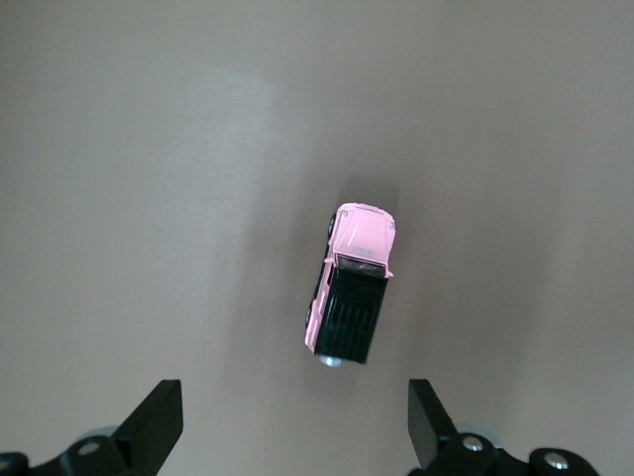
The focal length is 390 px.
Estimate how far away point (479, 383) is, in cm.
36.4
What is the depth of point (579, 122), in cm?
34.7
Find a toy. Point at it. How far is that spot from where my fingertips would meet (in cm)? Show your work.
Where the fingertips would meet: pixel (296, 387), depth ≈ 16.4 cm
Toy: pixel (342, 314), depth ≈ 29.1 cm
Ahead = object depth - fingertip depth = 29.1 - 16.4 = 12.7 cm
Right of the fingertips ≈ 2.7 cm
Down from the fingertips ≈ -0.7 cm
Distance = sqrt(ahead^2 + right^2 + down^2) = sqrt(12.7^2 + 2.7^2 + (-0.7)^2) = 13.0 cm
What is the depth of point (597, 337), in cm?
37.2
